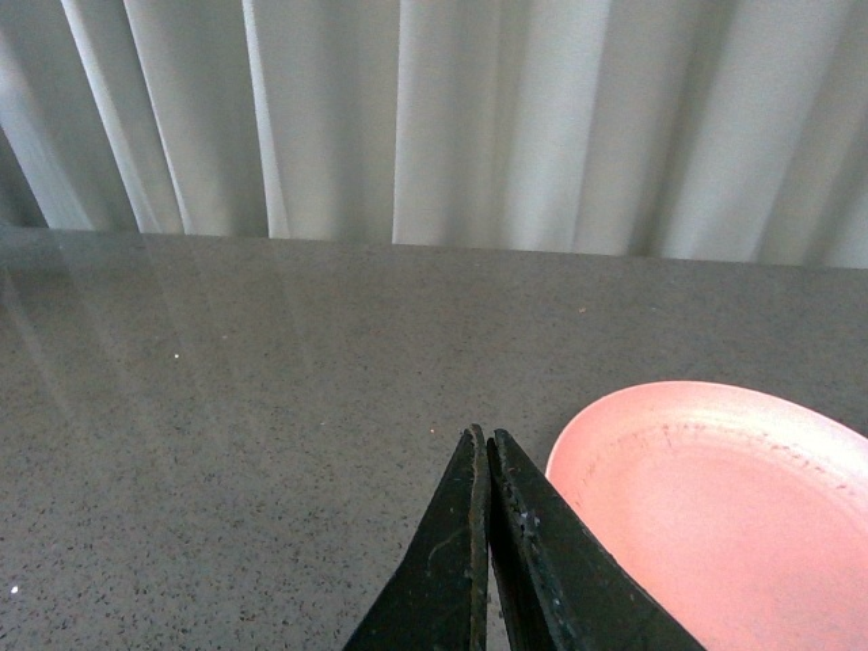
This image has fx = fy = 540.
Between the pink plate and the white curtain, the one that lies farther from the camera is the white curtain.
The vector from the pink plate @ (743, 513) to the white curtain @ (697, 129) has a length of 39.0 centimeters.
